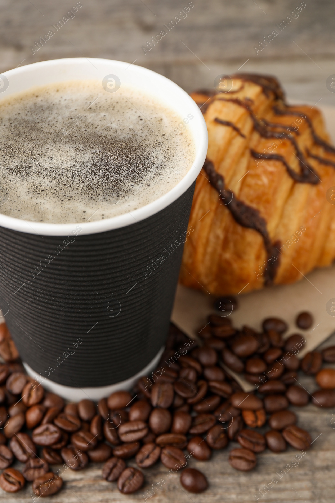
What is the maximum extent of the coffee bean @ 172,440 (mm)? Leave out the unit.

11

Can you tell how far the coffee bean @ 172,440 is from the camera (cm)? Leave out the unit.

28.7

